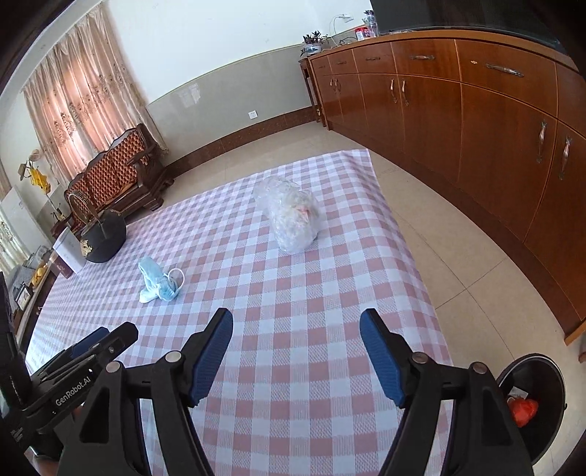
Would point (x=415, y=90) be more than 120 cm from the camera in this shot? nope
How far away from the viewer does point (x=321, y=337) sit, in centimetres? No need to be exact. 16 cm
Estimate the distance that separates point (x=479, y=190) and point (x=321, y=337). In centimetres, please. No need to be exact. 87 cm
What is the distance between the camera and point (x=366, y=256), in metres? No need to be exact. 0.20 m
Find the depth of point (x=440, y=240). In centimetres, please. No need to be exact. 73 cm
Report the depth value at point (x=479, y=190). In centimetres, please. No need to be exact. 62 cm
